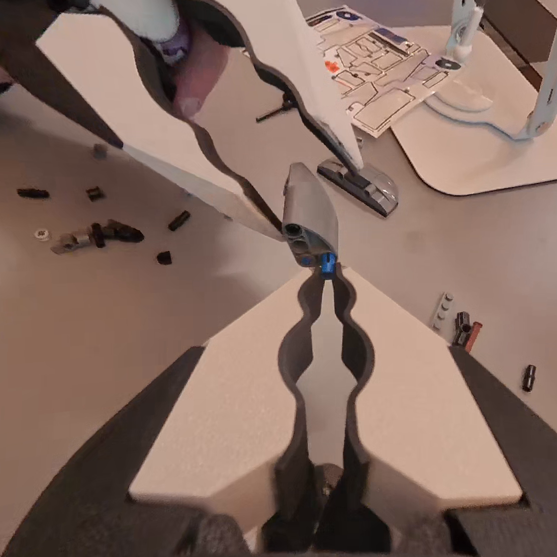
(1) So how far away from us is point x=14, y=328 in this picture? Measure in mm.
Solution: About 236 mm.
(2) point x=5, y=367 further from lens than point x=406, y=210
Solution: No.
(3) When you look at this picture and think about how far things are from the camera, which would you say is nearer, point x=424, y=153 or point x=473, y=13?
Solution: Point x=473, y=13.
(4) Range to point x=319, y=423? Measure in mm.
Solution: About 208 mm.
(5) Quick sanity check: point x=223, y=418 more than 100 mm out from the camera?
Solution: No.
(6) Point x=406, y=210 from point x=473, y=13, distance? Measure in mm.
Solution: About 121 mm.
